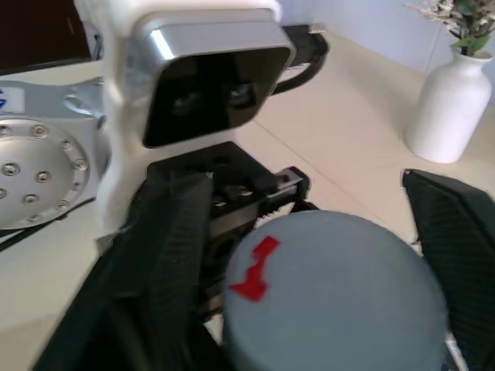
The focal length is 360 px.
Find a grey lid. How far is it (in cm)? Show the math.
Location: (353, 301)
Edge pixels: (225, 291), (440, 291)
Size in pixels = 440 - 225 = 215 px
Real size ~ 4.7 cm
Distance = focal length * real size / size in pixels = 360 * 4.7 / 215 = 7.9 cm
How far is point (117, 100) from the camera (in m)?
0.104
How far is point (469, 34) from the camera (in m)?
0.392
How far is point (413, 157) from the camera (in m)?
0.468
